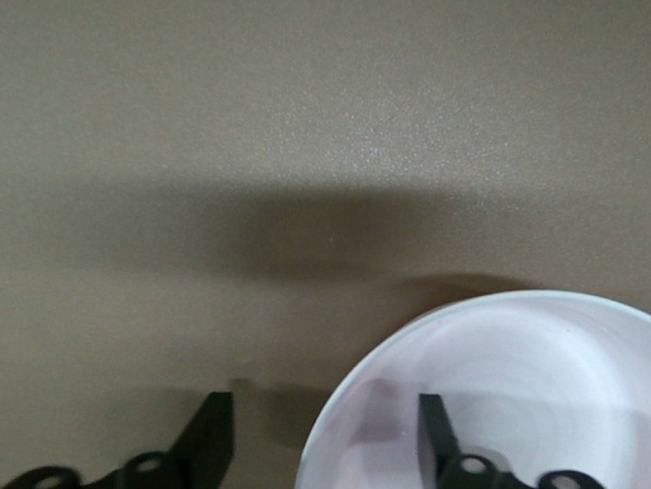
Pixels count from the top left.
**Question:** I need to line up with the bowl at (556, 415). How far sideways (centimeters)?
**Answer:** right: 7.3 cm

